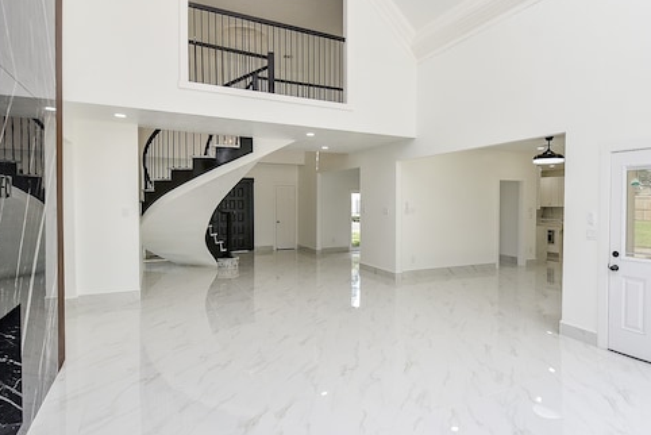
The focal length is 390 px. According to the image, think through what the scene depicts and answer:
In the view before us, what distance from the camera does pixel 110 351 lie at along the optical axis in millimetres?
4153

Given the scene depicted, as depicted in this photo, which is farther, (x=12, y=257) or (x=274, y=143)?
(x=274, y=143)

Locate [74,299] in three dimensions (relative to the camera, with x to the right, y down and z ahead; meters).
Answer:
(-3.58, 1.16, 5.89)

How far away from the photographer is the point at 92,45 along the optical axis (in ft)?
15.4

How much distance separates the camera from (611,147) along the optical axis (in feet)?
12.6

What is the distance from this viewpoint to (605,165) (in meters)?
3.91

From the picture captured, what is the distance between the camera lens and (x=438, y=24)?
238 inches

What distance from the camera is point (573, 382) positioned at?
3.26 m

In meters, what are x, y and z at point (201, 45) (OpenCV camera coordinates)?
(-1.75, -2.46, 5.62)

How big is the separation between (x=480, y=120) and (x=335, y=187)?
6466 mm

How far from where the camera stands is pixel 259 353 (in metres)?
4.05

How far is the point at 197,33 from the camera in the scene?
949 cm

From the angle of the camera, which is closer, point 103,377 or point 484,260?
point 103,377

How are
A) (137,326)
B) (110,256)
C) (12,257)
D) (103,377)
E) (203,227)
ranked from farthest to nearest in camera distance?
(203,227), (110,256), (137,326), (103,377), (12,257)

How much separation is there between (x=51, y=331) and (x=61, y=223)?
918 mm

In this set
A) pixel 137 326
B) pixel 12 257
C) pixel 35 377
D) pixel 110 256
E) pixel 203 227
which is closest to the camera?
pixel 12 257

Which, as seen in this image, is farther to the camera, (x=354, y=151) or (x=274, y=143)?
(x=354, y=151)

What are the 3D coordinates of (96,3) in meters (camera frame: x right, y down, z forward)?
(-2.67, -2.52, 4.69)

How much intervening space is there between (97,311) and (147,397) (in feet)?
9.84

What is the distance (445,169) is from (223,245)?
19.7ft

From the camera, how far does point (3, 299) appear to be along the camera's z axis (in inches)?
92.2

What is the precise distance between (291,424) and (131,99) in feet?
13.7

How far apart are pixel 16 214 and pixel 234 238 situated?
30.5ft
